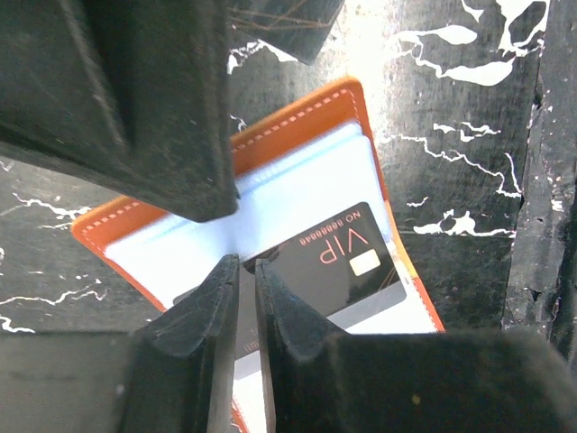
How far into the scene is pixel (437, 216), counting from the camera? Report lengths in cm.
Around 17.7 centimeters.

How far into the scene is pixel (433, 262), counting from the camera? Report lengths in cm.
Around 18.0 centimeters.

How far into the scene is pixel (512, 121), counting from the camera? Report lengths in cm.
Around 17.2 centimeters.

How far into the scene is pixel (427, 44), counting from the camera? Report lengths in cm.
Around 16.4 centimeters.

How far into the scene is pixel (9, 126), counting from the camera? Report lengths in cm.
Around 6.8 centimeters.

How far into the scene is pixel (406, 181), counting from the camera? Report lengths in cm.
Around 17.3 centimeters.

